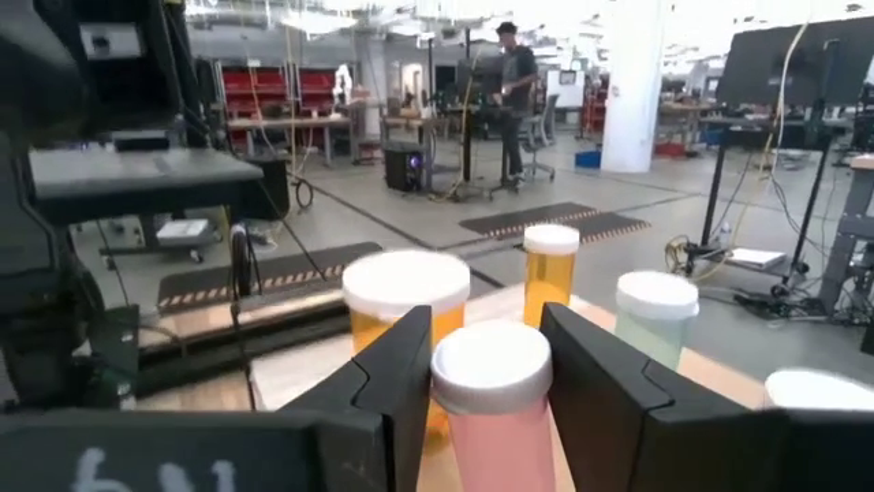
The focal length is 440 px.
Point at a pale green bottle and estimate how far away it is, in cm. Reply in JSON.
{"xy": [657, 317], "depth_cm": 15.0}
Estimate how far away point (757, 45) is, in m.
2.52
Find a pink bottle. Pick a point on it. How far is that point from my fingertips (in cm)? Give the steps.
Where the fingertips would meet: at (485, 322), depth ≈ 10.9 cm
Pink bottle: at (488, 401), depth ≈ 8.9 cm
Ahead = object depth − fingertip depth = 8.9 − 10.9 = -2.0 cm
Right of the fingertips ≈ -0.1 cm
Down from the fingertips ≈ 1.3 cm
Straight-line distance = √(ahead² + right² + down²) = √((-2.0)² + (-0.1)² + 1.3²) = 2.4 cm
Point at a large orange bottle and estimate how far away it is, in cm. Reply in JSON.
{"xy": [404, 283], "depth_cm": 15.0}
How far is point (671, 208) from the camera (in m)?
4.15
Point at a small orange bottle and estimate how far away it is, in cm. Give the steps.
Pixel: (549, 278)
Edges: (525, 275), (572, 275)
Apparent size = 572 − 525 = 47 px
Actual size ≈ 2.4 cm
Distance = focal length × actual size ÷ apparent size = 440 × 2.4 ÷ 47 = 22.5 cm
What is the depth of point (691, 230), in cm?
355.6
